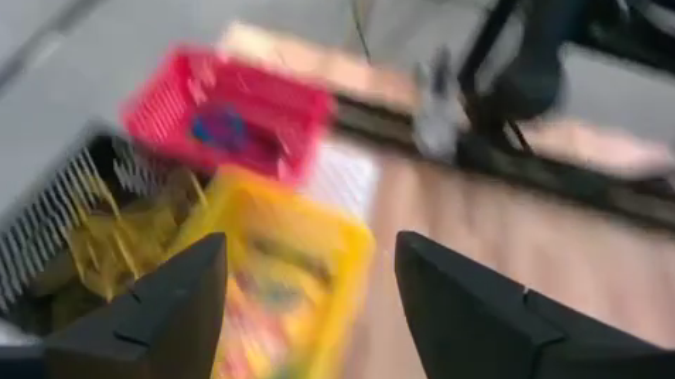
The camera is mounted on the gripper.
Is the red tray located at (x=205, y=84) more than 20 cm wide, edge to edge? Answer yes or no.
no
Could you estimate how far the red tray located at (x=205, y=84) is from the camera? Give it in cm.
about 43.5 cm
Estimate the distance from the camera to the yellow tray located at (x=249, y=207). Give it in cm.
about 34.7 cm
